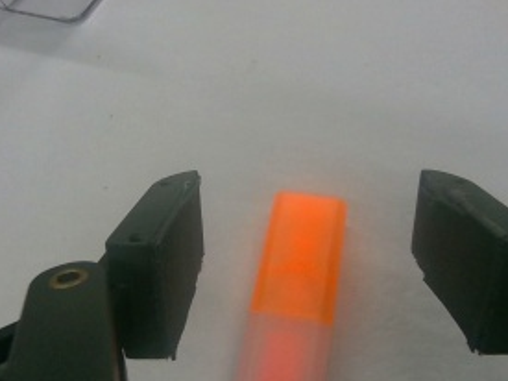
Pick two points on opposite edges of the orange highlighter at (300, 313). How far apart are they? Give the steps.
True span ≈ 2.4 cm
Edges: (251, 307), (334, 318)
Span in pixels = √((334 − 251)² + (318 − 307)²) = 84 px
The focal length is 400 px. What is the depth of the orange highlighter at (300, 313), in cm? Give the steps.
Distance from the camera = focal length × true span / span in pixels = 400 × 2.4 / 84 = 11.4 cm
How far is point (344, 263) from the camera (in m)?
0.136
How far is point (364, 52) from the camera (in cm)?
18.1
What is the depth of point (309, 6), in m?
0.198
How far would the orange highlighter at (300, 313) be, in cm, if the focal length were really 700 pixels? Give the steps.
Distance from the camera = focal length × true span / span in pixels = 700 × 2.4 / 84 = 20.0 cm
